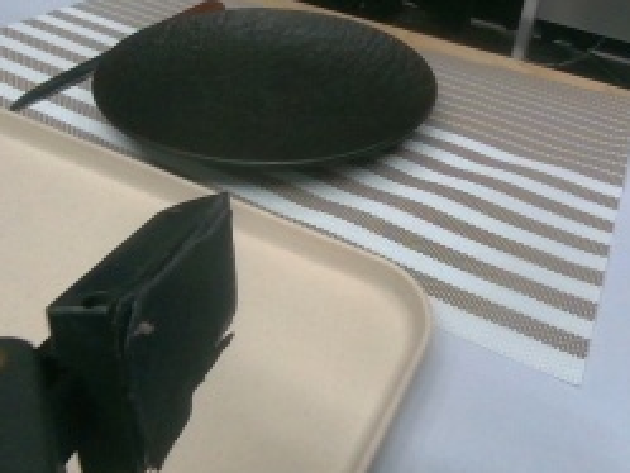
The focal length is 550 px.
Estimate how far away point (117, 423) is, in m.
0.066
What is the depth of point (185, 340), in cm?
7.7
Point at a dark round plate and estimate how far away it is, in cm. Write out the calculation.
Position in the image: (259, 87)
Edges: (94, 87), (436, 87)
Apparent span = 436 − 94 = 342 px
Actual span ≈ 20.2 cm
Depth = focal length × actual span / apparent span = 550 × 20.2 / 342 = 32.5 cm
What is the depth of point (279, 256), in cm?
24.9
